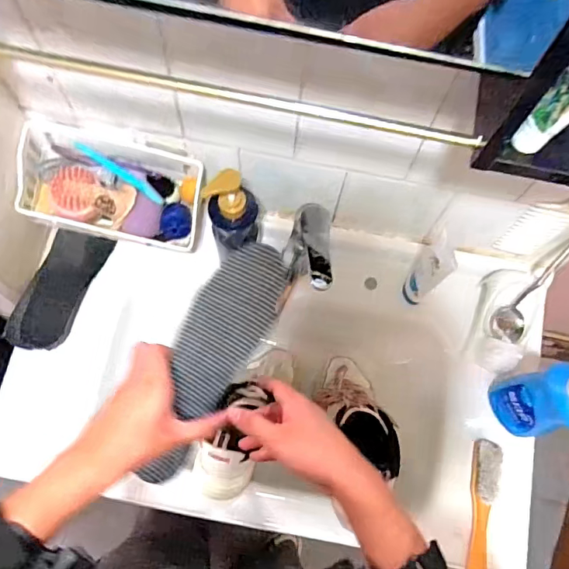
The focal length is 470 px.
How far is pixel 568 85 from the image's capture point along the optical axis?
37.6 cm

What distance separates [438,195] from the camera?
0.69 metres

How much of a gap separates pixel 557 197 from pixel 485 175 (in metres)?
0.09

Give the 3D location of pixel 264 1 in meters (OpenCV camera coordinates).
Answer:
(-0.026, -0.337, 0.635)

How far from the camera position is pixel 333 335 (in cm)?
102.8

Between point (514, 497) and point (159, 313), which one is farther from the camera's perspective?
point (159, 313)

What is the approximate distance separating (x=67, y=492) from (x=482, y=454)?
0.57 meters

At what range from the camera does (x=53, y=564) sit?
345mm

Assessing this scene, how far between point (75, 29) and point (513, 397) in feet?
2.33

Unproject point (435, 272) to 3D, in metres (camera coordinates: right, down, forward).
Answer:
(0.209, -0.010, 0.669)

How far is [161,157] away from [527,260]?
1.917 feet

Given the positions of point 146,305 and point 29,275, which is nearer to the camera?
point 29,275

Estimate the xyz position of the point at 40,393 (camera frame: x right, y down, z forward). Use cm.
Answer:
(-38.1, 17.4, 71.1)

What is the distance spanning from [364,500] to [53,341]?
543 millimetres

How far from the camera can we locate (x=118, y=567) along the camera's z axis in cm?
58.1

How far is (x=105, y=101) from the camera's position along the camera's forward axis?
64.3cm

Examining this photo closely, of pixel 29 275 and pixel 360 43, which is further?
pixel 29 275

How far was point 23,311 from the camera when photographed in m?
0.70

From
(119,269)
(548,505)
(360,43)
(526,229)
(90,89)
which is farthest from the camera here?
(548,505)

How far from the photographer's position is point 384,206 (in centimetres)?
72.7

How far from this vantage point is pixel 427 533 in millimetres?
654

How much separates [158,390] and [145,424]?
35 millimetres

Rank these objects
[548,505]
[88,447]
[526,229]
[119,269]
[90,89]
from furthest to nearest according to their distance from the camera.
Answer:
[548,505] → [119,269] → [526,229] → [90,89] → [88,447]
